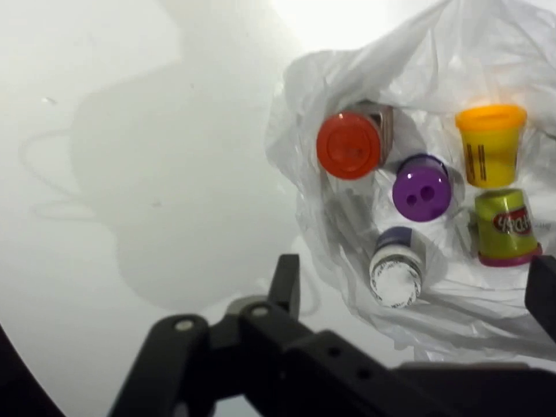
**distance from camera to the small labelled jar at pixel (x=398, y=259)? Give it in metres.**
0.331 m

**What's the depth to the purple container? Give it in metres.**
0.334 m

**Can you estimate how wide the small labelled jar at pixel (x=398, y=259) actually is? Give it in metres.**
0.043 m

